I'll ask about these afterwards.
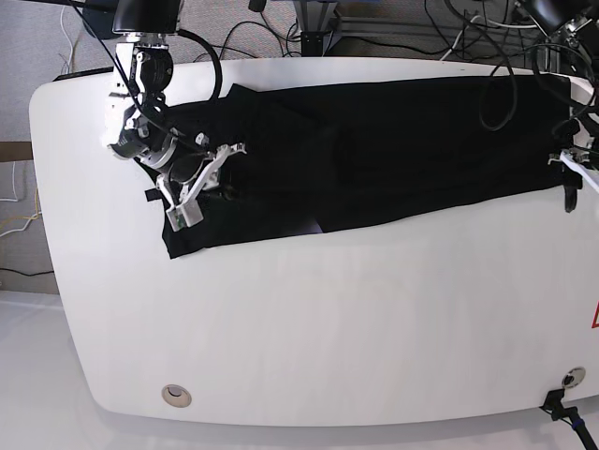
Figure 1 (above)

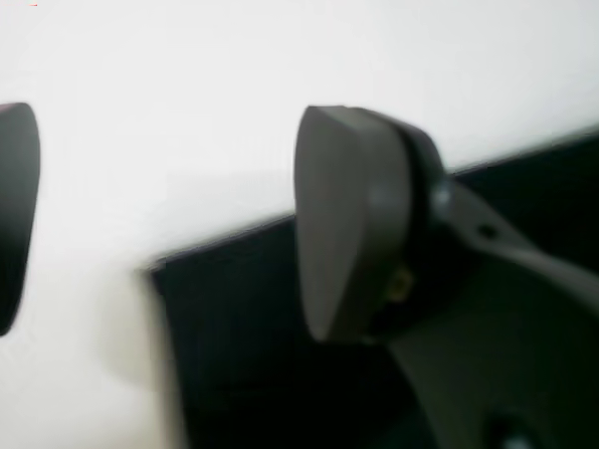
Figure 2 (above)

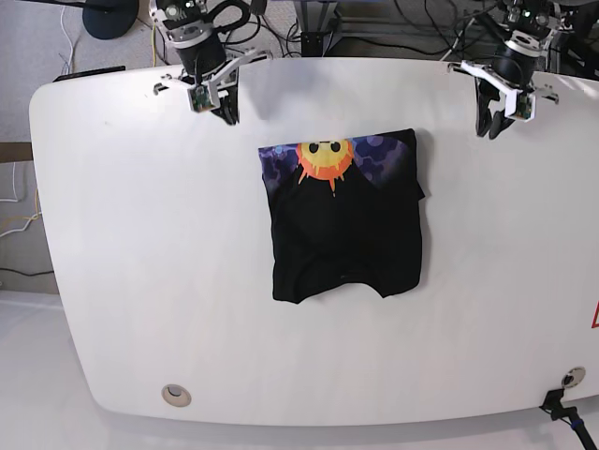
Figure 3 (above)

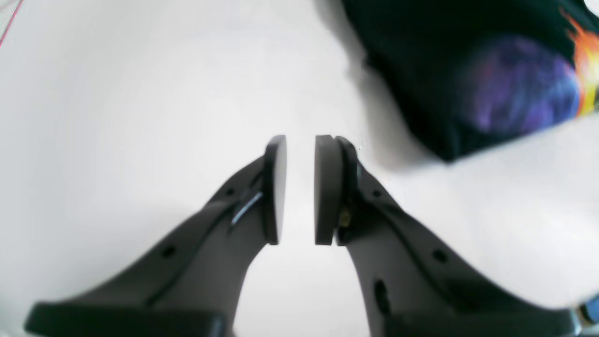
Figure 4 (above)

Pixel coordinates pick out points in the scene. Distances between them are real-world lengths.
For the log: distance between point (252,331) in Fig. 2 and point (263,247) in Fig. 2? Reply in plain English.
About 4.1 centimeters, straight-line.
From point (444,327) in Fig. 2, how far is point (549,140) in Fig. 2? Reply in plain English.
20.2 centimeters
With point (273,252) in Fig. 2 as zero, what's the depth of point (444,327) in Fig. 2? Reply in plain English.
I'd say -18.6 centimeters.
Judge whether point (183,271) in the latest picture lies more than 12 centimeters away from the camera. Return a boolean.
False
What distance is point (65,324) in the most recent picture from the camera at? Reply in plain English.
The camera is 4.0 centimeters from point (65,324) in the most recent picture.
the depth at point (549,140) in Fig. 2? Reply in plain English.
I'd say 26.4 centimeters.
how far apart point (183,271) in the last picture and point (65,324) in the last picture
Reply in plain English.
Roughly 2.0 centimeters.
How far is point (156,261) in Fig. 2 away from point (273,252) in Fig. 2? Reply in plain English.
About 6.3 centimeters.
